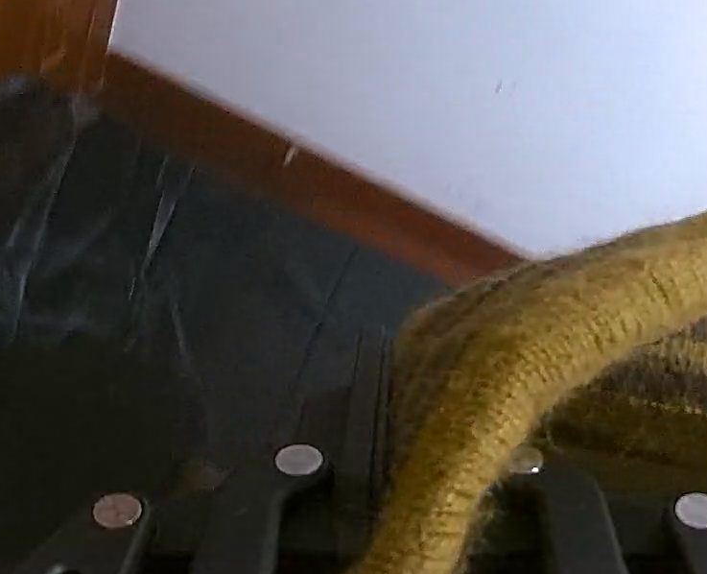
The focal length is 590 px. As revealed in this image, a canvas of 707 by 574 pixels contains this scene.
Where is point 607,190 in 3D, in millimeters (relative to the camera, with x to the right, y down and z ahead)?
(764, -275, 1642)

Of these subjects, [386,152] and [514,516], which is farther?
[386,152]

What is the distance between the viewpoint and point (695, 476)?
0.092 m

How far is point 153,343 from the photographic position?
44.6cm

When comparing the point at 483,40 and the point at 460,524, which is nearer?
the point at 460,524

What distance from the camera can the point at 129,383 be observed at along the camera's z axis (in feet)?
1.355

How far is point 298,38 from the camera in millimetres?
1480

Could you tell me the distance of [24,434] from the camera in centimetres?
34.7

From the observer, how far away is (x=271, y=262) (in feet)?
1.847

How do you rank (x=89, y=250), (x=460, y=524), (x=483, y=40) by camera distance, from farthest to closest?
1. (x=483, y=40)
2. (x=89, y=250)
3. (x=460, y=524)

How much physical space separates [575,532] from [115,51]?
1.832 m

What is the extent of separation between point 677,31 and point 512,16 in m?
0.462

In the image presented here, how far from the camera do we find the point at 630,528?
0.069m

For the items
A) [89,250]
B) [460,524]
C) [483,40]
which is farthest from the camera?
[483,40]

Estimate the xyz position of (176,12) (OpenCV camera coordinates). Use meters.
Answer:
(-0.514, -0.745, 1.472)

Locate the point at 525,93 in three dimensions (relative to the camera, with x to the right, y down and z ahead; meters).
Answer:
(0.464, -0.516, 1.484)

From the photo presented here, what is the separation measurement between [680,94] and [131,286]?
1524mm

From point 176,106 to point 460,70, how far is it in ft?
2.785

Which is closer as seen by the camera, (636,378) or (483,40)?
(636,378)

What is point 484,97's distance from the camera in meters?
1.511

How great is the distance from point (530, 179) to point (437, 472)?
5.565 feet

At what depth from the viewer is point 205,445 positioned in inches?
15.91

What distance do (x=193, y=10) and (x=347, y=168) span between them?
647 mm
